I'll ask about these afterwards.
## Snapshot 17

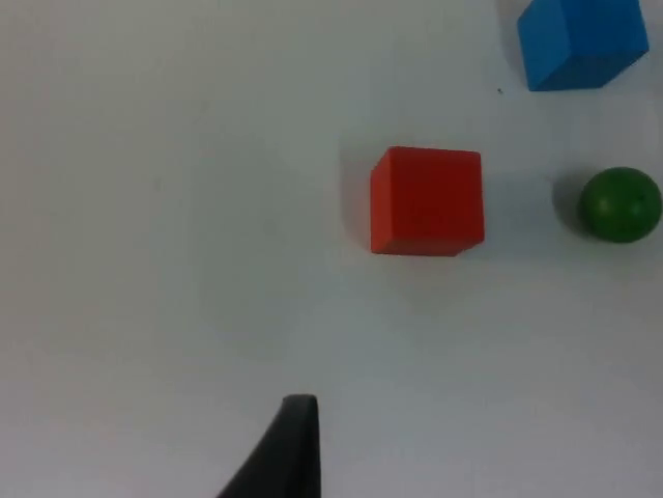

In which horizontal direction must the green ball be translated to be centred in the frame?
Left
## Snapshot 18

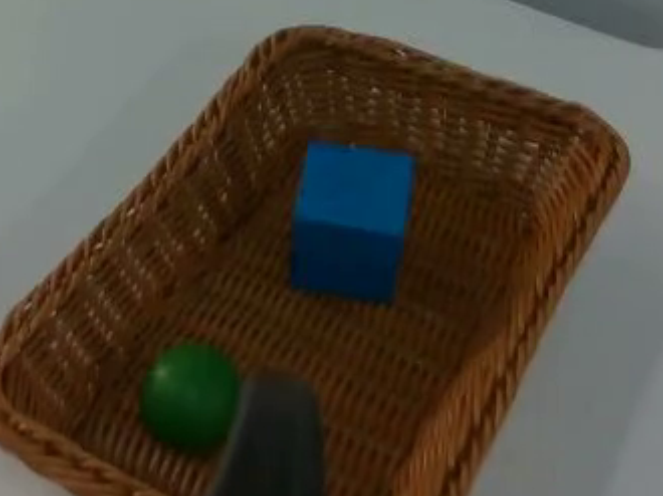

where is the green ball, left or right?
Left
